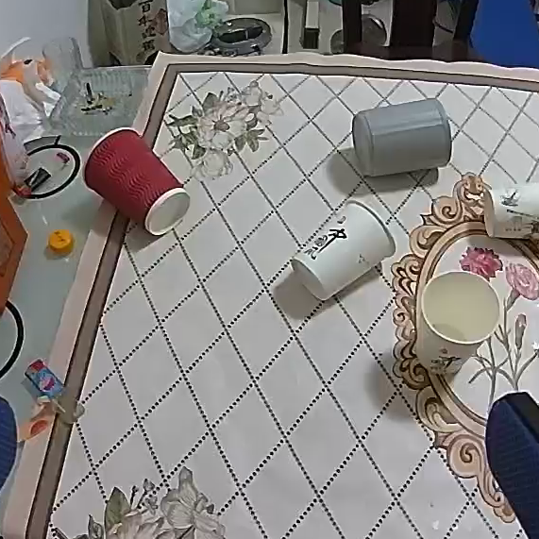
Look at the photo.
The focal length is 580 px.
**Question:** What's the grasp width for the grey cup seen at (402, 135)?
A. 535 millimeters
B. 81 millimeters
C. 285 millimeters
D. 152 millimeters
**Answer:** B. 81 millimeters

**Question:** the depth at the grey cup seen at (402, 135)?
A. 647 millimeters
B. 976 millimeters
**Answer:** A. 647 millimeters

